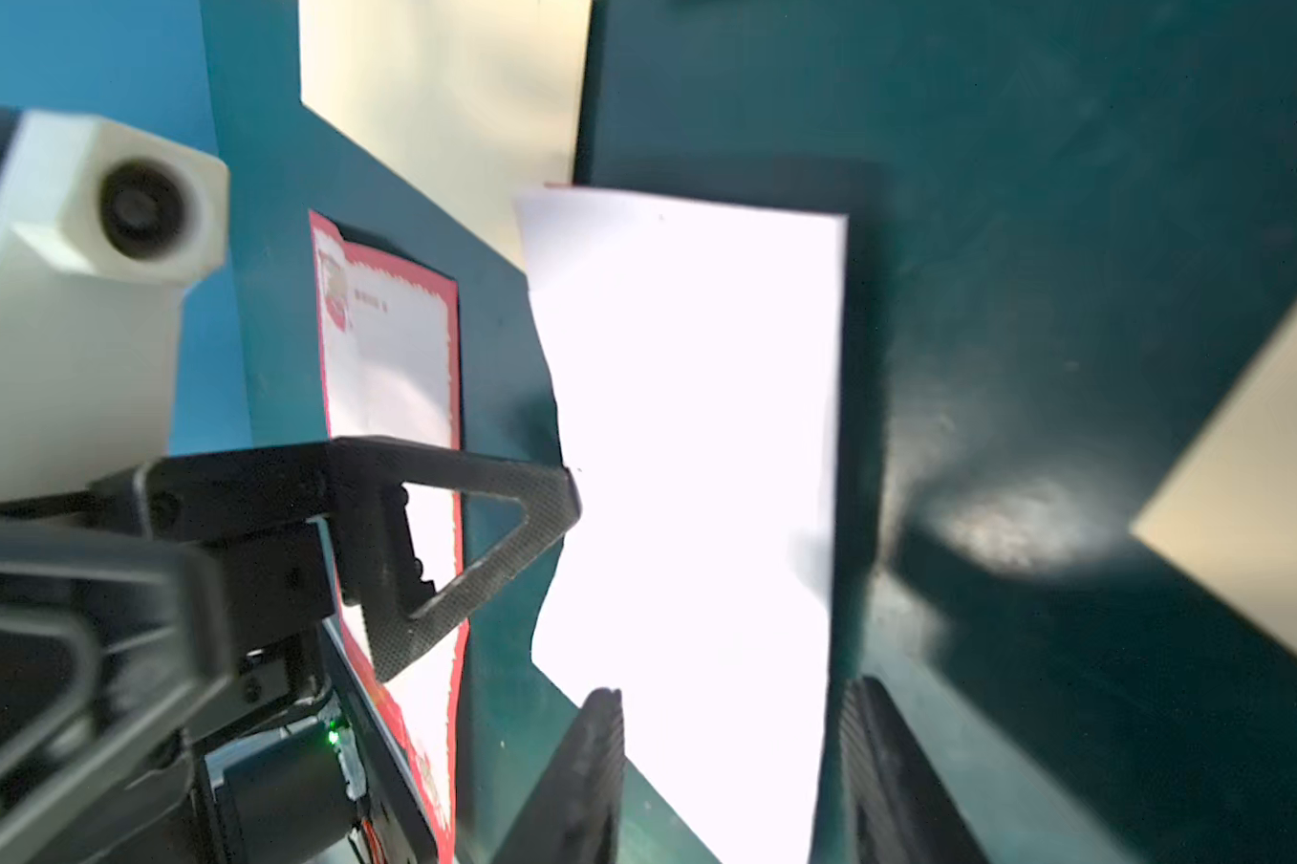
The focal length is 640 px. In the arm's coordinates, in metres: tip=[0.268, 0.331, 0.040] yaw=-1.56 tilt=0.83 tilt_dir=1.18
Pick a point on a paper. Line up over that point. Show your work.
Paper: pixel (683, 297)
Spot straight below the gripper: (831, 646)
Gap right in the picture ≈ -0.035 m
Gap up in the picture ≈ 0.056 m
Picture right, in the arm's axes = (cos(yaw), sin(yaw)) = (cos(-1.56), sin(-1.56)) = (0.011, -1.000)
Picture up, in the arm's axes = (-sin(yaw), cos(yaw)) = (1.000, 0.011)
Move = gap right × picture right + gap up × picture up = -0.035 × (0.011, -1.000) + 0.056 × (1.000, 0.011) = (0.056, 0.036) m
Target = tip + move = (0.268, 0.331) + (0.056, 0.036) = (0.324, 0.367) m
Length of the move = √(0.056² + 0.036²) = 0.067 m
Lined up already (within 0.02 m)? 0.067 ≥ 0.02, so no
